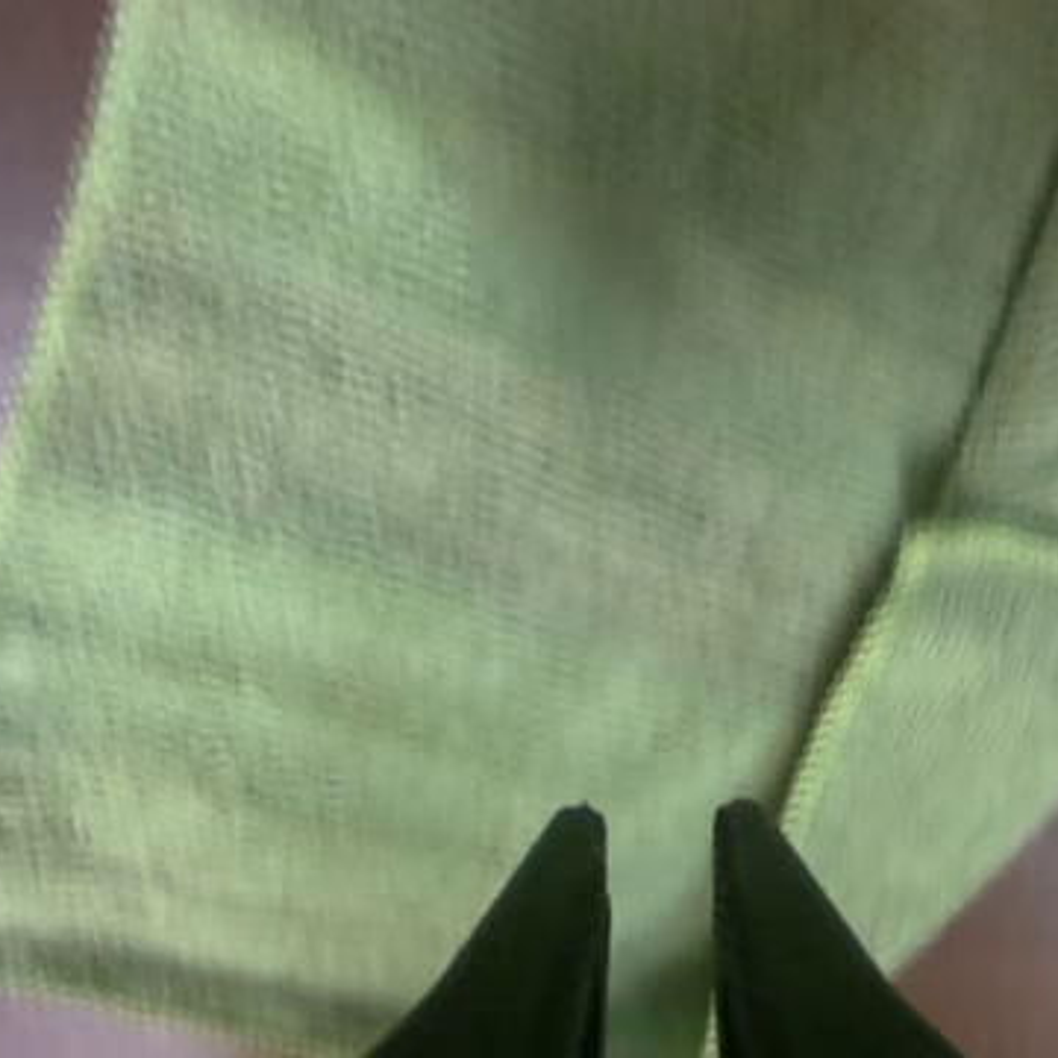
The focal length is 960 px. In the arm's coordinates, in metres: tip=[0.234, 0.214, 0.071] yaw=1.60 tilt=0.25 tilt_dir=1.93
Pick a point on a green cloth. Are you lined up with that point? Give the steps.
Green cloth: at (662, 357)
Spot straight below the gripper: (541, 563)
Gap right in the picture ≈ 0.022 m
Gap up in the picture ≈ 0.037 m
Picture right, in the arm's axes = (cos(yaw), sin(yaw)) = (cos(1.60), sin(1.60)) = (-0.029, 1.000)
Picture up, in the arm's axes = (-sin(yaw), cos(yaw)) = (-1.000, -0.029)
Move = gap right × picture right + gap up × picture up = 0.022 × (-0.029, 1.000) + 0.037 × (-1.000, -0.029) = (-0.038, 0.021) m
Goal = tip + move = (0.234, 0.214) + (-0.038, 0.021) = (0.196, 0.235) m
Length of the move = √((-0.038)² + 0.021²) = 0.043 m
Lined up (within 0.02 m)? 0.043 ≥ 0.02, so no
